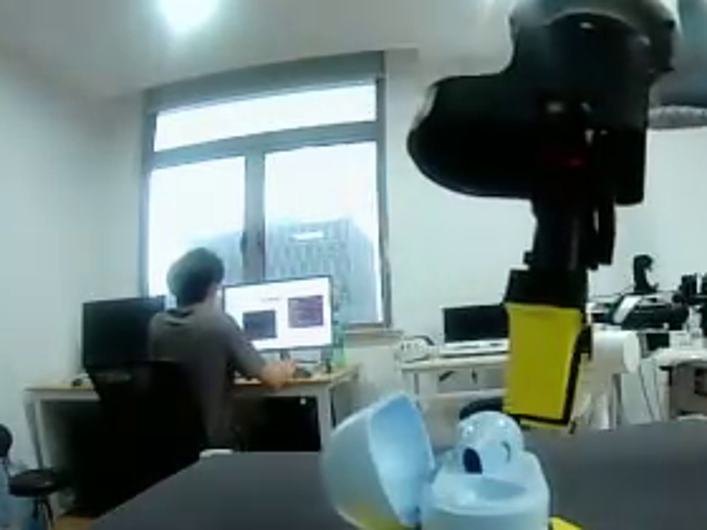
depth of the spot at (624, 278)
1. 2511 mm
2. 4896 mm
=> 1. 2511 mm
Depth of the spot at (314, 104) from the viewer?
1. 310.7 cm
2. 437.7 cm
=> 1. 310.7 cm
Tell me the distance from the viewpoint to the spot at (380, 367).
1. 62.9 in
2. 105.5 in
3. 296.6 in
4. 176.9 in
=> 2. 105.5 in
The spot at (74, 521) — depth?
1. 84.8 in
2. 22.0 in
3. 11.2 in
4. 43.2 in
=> 1. 84.8 in
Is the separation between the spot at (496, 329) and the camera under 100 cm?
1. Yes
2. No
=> 2. No
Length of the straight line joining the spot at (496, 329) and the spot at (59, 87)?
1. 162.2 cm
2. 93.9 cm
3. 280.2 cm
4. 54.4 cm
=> 3. 280.2 cm
